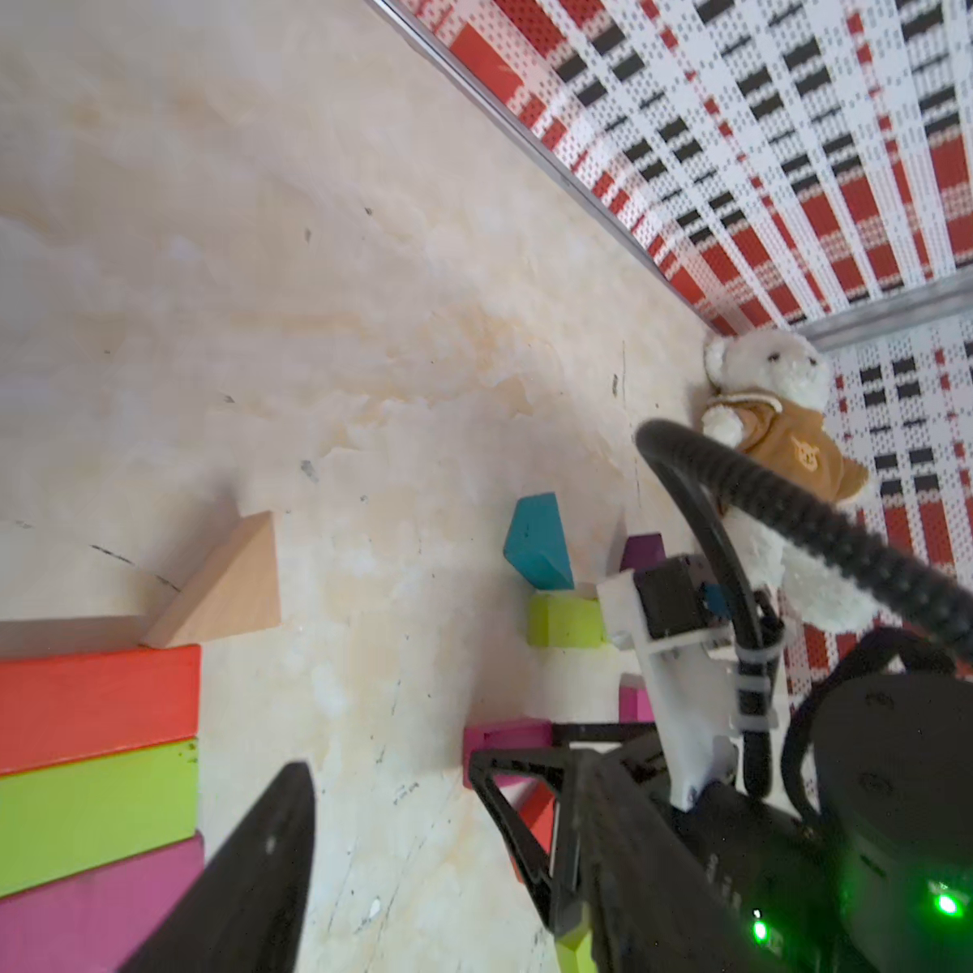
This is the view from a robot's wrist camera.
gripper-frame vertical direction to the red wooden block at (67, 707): down
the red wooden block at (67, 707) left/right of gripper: left
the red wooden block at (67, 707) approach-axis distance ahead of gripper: 5.8 cm
